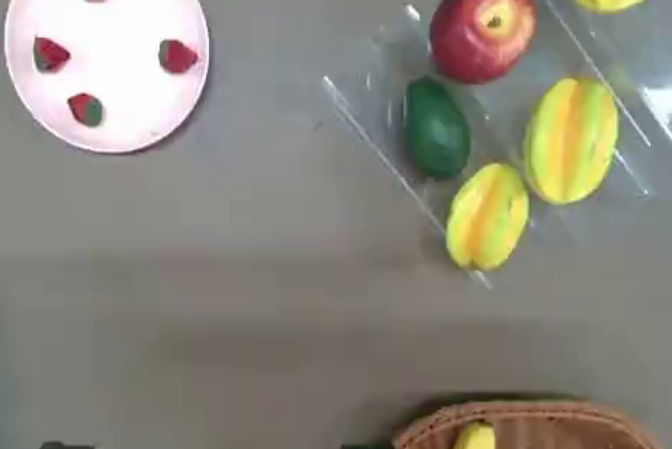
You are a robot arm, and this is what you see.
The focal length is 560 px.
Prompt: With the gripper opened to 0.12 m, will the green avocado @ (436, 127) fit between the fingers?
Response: yes

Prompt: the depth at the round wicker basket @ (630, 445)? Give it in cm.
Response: The round wicker basket @ (630, 445) appears at a camera distance of 62.6 cm.

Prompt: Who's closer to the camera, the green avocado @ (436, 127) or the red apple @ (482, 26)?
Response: Of the green avocado @ (436, 127) and the red apple @ (482, 26), nearest the camera position is the red apple.

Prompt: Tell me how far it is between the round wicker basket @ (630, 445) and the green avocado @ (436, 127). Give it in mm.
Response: The green avocado @ (436, 127) lies at a distance from the round wicker basket @ (630, 445) of about 432 mm.

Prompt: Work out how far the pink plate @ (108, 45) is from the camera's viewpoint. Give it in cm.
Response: Measured from the camera, the pink plate @ (108, 45) is 55.9 cm away.

